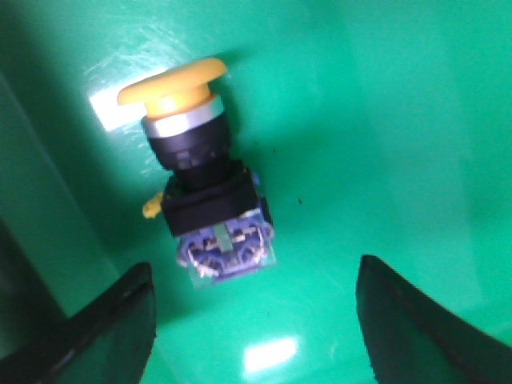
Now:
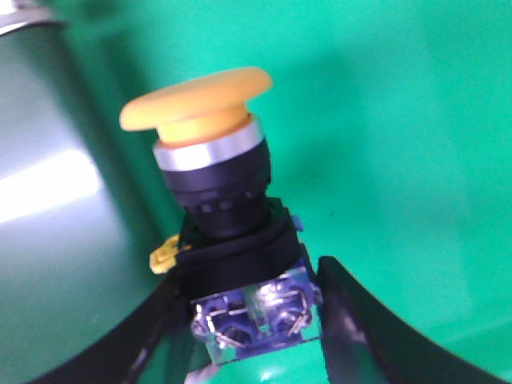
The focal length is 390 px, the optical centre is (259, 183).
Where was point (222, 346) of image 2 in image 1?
moved
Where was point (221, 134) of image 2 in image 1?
moved
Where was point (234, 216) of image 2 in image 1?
moved
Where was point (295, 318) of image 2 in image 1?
moved
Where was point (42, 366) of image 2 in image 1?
out of view
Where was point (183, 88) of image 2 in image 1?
moved
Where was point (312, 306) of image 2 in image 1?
moved
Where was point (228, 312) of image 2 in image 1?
moved
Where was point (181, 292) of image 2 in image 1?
on the gripper
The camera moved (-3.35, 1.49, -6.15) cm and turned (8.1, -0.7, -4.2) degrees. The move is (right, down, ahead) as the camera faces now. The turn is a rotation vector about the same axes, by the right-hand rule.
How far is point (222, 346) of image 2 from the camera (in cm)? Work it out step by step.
Same point in image 1: it moved, so can't triangulate
Depth ~ 10.5 cm
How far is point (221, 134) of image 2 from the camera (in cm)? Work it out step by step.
Same point in image 1: it moved, so can't triangulate
Depth ~ 9.1 cm
